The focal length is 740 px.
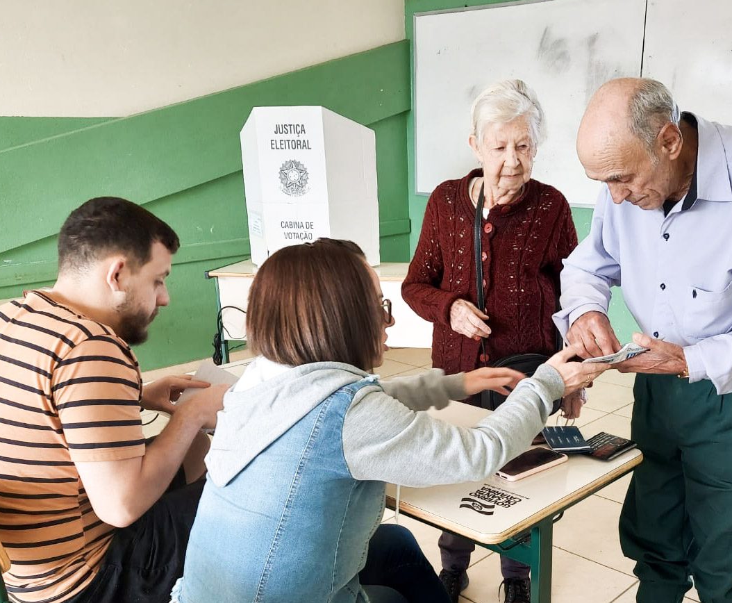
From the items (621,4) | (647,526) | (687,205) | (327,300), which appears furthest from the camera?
(621,4)

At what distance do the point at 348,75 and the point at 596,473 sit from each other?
444 centimetres

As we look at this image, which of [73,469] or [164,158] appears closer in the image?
[73,469]

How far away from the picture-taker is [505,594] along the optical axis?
7.33 ft

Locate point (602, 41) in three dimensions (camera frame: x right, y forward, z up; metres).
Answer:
(1.42, 4.41, 1.56)

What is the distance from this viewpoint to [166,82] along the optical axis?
15.4 feet

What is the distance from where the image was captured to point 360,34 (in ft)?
18.0

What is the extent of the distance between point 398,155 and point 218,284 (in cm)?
238

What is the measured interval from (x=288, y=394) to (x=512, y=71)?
4.31 m

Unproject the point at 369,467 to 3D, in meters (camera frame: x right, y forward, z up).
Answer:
(0.01, 1.13, -0.26)

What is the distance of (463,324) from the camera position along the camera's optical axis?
199 centimetres

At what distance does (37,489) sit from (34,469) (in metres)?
0.04

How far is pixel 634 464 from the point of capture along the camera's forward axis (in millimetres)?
1525

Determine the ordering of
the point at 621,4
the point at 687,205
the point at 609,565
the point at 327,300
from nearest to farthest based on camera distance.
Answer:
the point at 327,300 < the point at 687,205 < the point at 609,565 < the point at 621,4

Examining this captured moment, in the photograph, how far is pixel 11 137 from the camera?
14.0ft

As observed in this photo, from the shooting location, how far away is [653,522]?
1805 millimetres

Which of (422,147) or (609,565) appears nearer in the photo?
(609,565)

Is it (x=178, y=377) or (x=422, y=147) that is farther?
(x=422, y=147)

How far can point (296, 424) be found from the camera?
3.69ft

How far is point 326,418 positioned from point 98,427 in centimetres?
45

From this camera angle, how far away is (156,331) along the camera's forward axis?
15.9 ft

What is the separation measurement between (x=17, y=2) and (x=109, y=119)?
762mm

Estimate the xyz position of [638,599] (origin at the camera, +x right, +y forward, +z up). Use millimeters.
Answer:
(723, 1924, -791)
